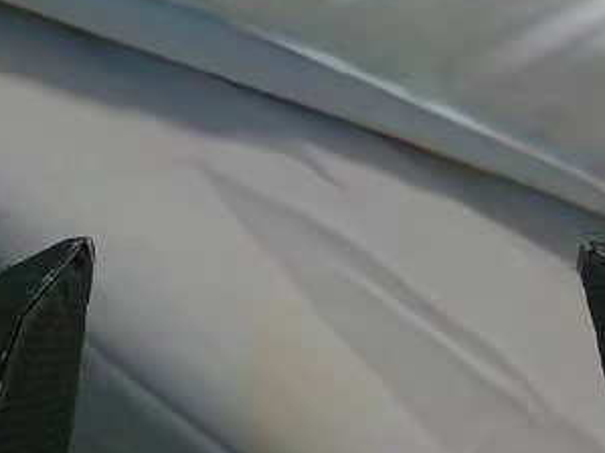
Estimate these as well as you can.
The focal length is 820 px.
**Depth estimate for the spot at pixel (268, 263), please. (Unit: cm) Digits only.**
18.8

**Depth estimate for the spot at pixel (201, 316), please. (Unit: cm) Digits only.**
18.4

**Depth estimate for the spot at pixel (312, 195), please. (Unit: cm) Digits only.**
19.1

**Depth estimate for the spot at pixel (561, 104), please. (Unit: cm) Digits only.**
15.6

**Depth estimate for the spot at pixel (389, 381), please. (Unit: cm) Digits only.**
17.1

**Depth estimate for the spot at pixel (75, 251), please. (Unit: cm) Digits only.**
10.5

